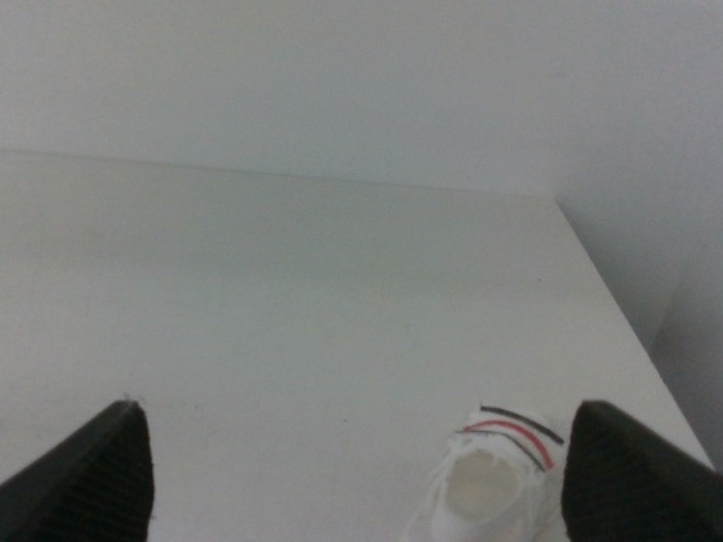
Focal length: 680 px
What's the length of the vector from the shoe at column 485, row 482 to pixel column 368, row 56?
Roughly 16.1 inches.
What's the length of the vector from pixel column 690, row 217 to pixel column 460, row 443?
Roughly 19.4 inches.
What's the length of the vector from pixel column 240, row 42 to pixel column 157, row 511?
Roughly 16.2 inches.
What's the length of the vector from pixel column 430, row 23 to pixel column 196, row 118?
Roughly 8.5 inches.
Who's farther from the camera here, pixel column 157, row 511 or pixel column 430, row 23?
Farther: pixel column 430, row 23
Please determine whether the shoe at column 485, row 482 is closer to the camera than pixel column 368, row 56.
Yes.
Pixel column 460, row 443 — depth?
Looks like 10.9 inches.
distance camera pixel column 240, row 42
Pixel column 240, row 42 sits about 22.5 inches away.
